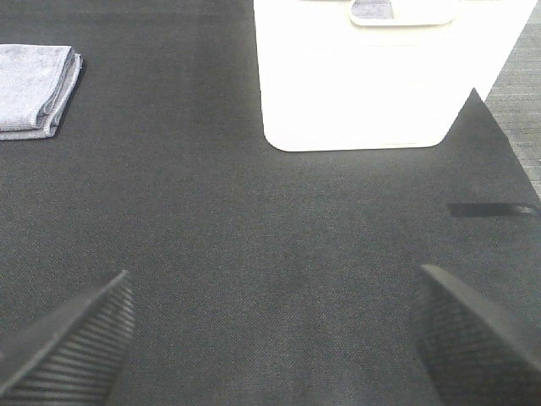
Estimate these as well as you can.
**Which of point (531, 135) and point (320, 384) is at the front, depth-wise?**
Point (320, 384)

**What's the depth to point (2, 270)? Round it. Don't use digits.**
Thirty-eight centimetres

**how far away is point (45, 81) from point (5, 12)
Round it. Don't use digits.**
Twenty-one centimetres

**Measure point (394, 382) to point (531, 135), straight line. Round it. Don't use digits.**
One hundred sixteen centimetres

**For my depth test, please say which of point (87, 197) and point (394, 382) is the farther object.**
Point (87, 197)

